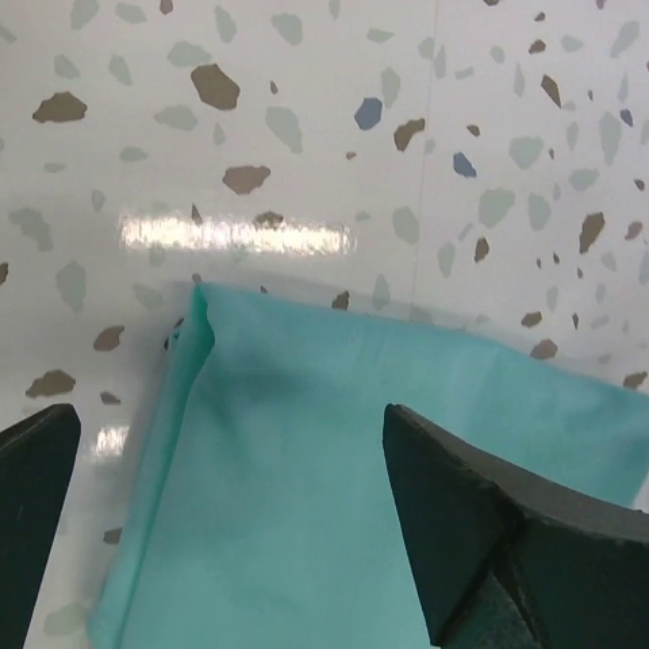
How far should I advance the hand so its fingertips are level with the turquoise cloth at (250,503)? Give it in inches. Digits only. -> 0.4
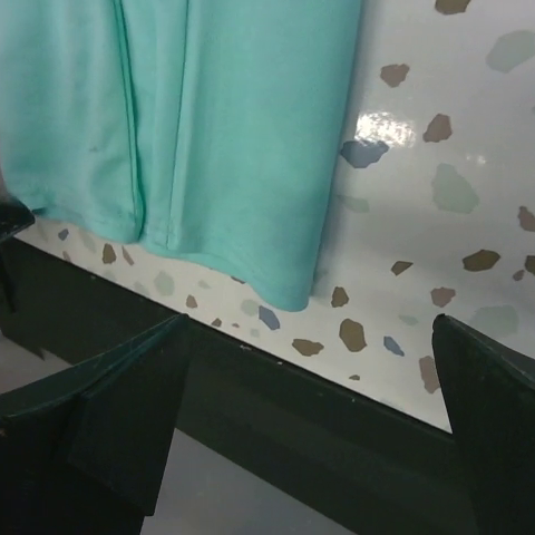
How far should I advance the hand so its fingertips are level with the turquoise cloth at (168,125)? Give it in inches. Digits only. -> 3.9
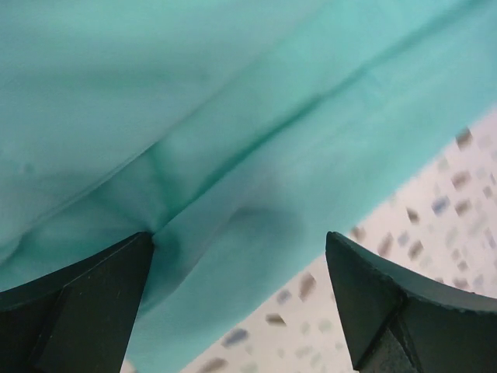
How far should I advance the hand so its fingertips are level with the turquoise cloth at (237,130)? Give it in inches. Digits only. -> 1.3
